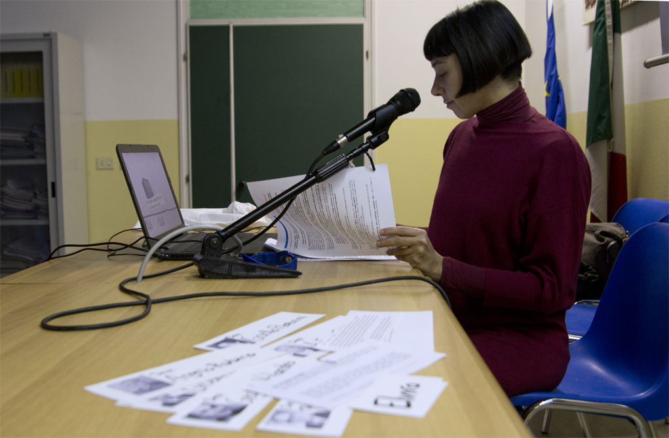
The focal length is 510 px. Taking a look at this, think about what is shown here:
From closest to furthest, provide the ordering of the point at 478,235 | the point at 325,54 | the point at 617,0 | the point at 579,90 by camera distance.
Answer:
the point at 478,235 → the point at 617,0 → the point at 579,90 → the point at 325,54

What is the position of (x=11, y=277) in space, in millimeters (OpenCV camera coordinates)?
(-677, 124, 1061)

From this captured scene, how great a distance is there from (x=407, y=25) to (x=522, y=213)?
2.58m

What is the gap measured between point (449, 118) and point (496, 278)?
8.18 ft

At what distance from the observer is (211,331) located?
688 mm

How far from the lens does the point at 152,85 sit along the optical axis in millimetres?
3398

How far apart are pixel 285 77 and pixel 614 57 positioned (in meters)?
2.01

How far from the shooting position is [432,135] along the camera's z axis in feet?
10.9

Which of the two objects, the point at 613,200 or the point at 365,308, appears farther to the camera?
the point at 613,200

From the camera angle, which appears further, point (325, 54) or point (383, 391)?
point (325, 54)

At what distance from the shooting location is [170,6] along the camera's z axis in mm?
3352

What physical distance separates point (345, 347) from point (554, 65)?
252cm

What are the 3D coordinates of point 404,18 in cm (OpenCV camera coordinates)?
(46, -131, 329)

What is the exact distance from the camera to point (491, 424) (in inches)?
17.5

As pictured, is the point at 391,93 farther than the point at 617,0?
Yes

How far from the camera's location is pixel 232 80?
3.37m

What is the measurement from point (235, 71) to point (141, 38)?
667 mm

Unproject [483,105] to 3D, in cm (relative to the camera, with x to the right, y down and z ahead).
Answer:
(34, -26, 116)

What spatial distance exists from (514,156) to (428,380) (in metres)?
0.67

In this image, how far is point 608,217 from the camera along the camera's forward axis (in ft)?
6.64

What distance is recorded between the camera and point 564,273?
0.95m

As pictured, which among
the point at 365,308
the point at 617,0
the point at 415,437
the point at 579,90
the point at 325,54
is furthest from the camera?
the point at 325,54

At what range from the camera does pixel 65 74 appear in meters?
3.21
